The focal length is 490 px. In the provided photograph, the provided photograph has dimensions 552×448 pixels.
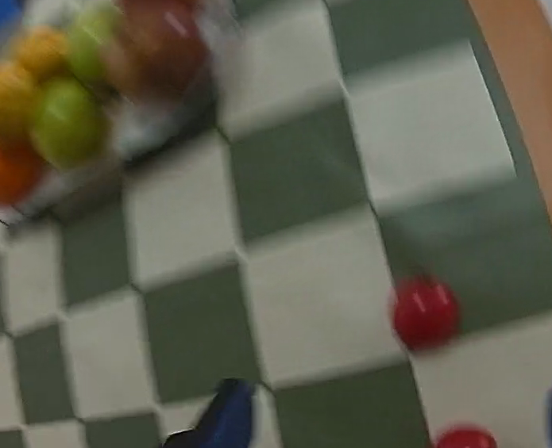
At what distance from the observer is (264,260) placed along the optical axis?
265 mm

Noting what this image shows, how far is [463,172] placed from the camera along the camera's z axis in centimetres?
22.8

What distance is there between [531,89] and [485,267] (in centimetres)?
9.7

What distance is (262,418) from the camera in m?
0.247

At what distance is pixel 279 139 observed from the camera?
0.278 metres

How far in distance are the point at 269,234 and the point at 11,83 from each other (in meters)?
0.209

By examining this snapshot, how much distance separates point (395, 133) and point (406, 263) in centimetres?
6.9

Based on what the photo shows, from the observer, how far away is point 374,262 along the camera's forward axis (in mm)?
238

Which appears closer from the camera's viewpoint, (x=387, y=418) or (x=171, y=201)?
(x=387, y=418)

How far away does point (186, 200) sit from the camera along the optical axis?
11.72 inches

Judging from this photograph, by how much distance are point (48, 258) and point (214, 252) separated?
157mm

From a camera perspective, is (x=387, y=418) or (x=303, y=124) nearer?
(x=387, y=418)

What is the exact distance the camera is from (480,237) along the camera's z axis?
0.217 m

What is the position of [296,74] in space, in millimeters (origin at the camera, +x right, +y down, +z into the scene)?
(9, -89, 283)

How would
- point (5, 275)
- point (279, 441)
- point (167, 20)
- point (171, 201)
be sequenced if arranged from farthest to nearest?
point (5, 275) > point (171, 201) > point (167, 20) > point (279, 441)

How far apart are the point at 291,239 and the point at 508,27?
16.7cm

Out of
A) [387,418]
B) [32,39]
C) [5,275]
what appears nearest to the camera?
[387,418]

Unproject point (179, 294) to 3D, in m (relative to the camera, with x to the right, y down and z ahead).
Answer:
(-0.058, 0.040, 0.286)

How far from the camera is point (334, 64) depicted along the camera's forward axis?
0.898ft

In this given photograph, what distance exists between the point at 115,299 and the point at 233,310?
0.303 ft

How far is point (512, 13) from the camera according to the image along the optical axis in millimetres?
232

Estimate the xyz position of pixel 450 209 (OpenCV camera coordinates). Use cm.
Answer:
(8.4, -0.7, 22.7)

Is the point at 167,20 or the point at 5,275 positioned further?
the point at 5,275
